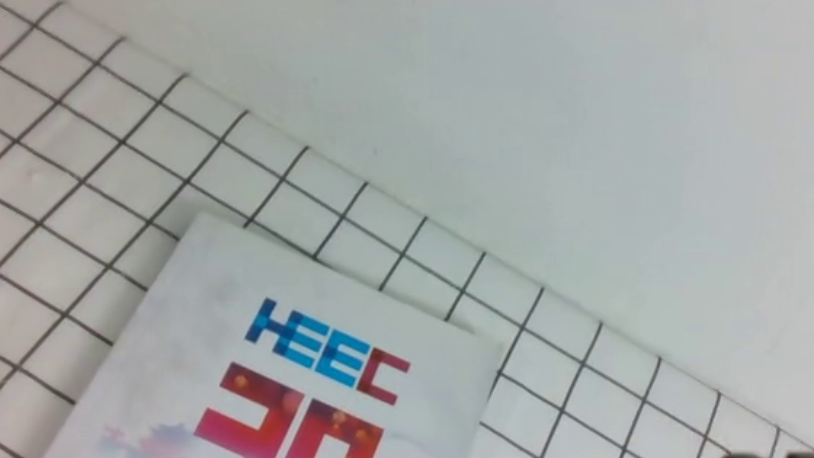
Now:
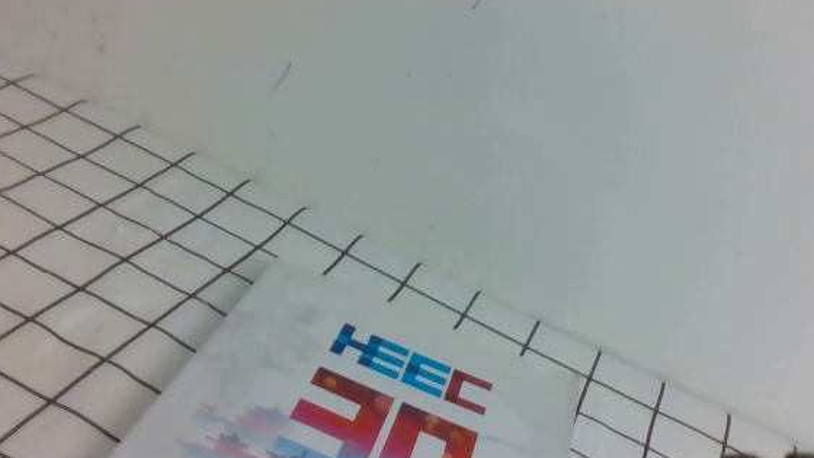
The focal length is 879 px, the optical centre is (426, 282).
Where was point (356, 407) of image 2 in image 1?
[264, 411]
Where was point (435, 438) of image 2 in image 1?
[339, 440]
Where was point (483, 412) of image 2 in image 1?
[394, 401]
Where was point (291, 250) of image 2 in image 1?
[223, 182]
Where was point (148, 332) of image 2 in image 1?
[62, 324]
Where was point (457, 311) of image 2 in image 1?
[396, 250]
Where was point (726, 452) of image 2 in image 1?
[643, 410]
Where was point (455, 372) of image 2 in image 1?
[374, 352]
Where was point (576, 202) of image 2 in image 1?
[521, 167]
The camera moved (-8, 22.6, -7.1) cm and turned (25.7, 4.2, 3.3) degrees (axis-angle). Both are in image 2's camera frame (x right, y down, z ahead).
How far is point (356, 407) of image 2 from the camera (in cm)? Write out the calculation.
Same point in image 1: (264, 411)
Lens distortion: small
Corrected for the turn = (264, 411) rotated by (-25.7, -4.2, -3.3) degrees = (178, 898)
Parallax in y = 898 - 407 = 491 px
Pixels from centre = 898 - 282 = 616 px
Depth = (focal length * move down - pixels from centre * move ahead) / parallax = (879 * 22.6 - 616 * (-7.1)) / 491 = (19865.4 - (-4373.6)) / 491 = 24239 / 491 = 49.4 cm
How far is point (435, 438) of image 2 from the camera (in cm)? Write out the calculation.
Same point in image 1: (339, 440)
Lens distortion: small
Corrected for the turn = (339, 440) rotated by (-25.7, -4.2, -3.3) degrees = (271, 932)
Parallax in y = 932 - 438 = 494 px
Pixels from centre = 932 - 282 = 650 px
Depth = (focal length * move down - pixels from centre * move ahead) / parallax = (879 * 22.6 - 650 * (-7.1)) / 494 = (19865.4 - (-4615)) / 494 = 24480.4 / 494 = 49.6 cm
